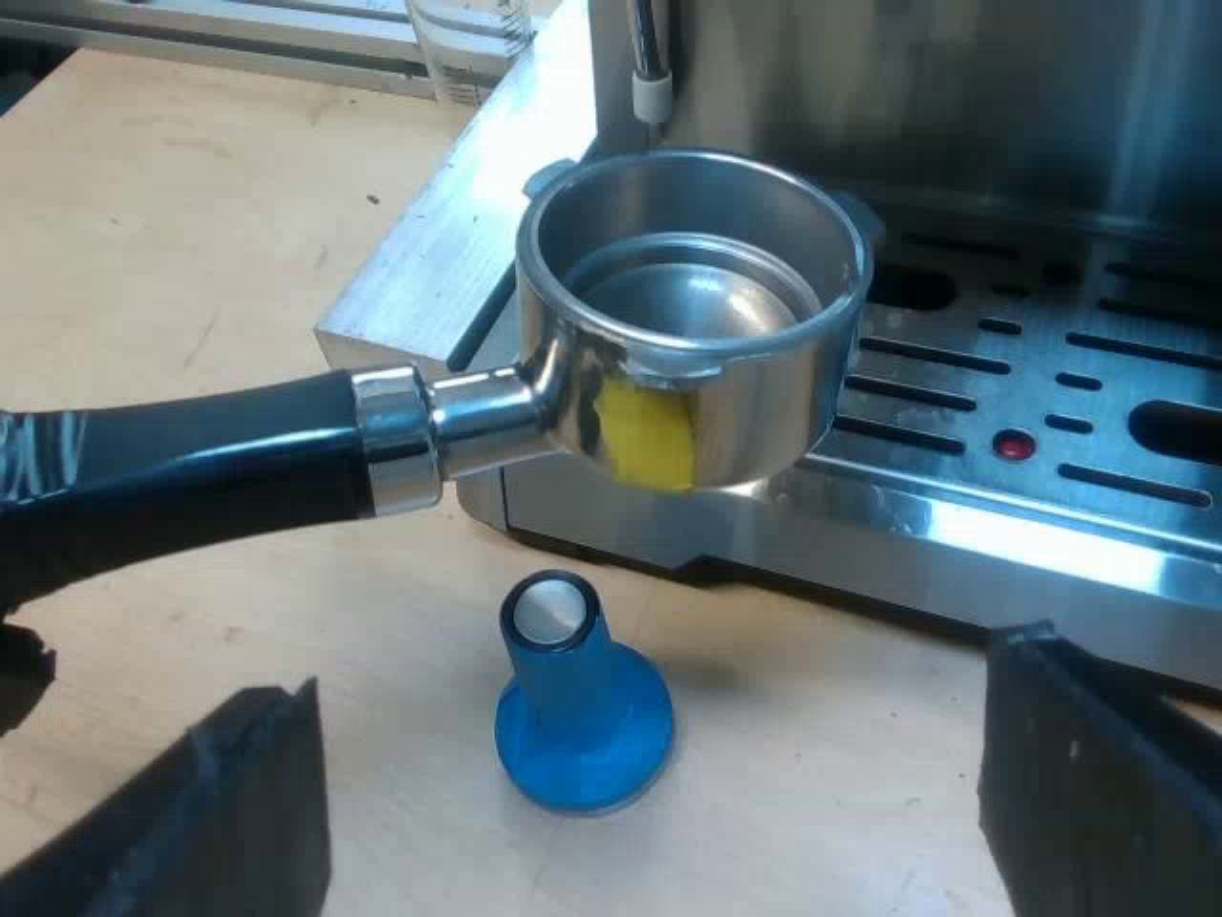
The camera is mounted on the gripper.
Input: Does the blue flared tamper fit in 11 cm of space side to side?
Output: yes
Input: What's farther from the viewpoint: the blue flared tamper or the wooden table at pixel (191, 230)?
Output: the wooden table
